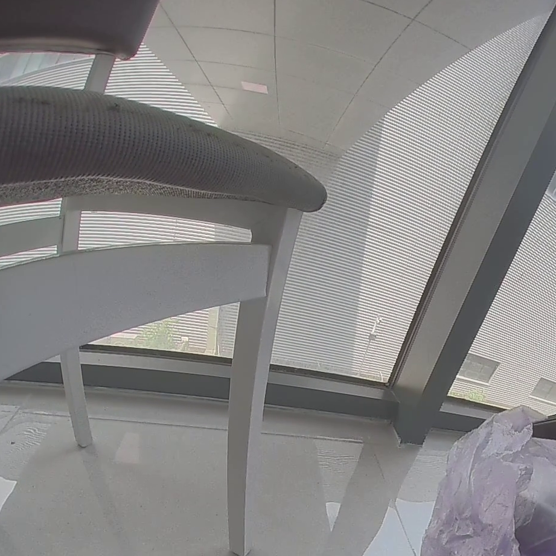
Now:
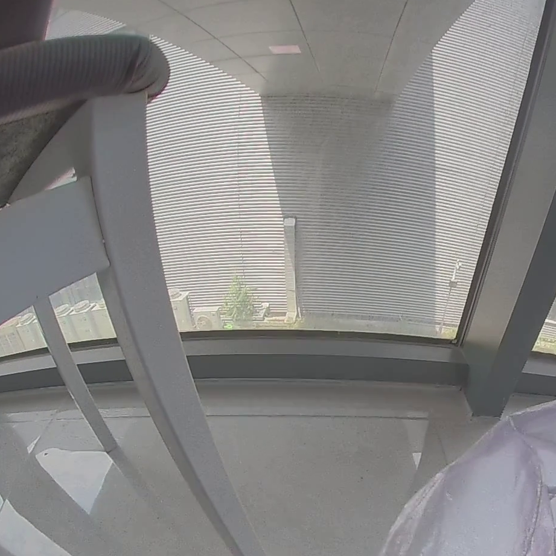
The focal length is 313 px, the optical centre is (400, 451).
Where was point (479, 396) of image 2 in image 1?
[405, 428]
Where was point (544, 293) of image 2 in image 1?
[459, 350]
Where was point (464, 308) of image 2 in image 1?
[397, 353]
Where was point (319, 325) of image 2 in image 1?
[279, 360]
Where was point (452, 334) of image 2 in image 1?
[381, 377]
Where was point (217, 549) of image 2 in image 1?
[200, 531]
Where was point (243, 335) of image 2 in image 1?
[213, 360]
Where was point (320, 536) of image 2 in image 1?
[289, 524]
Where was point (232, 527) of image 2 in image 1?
[247, 491]
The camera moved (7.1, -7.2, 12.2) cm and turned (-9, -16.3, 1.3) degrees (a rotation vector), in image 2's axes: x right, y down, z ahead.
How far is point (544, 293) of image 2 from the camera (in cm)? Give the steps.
Match in image 1: (459, 350)
Lens distortion: too large to triangulate
Depth ≈ 41.9 cm
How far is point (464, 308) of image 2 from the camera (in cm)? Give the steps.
Match in image 1: (397, 353)
Lens distortion: too large to triangulate
Depth ≈ 59.6 cm
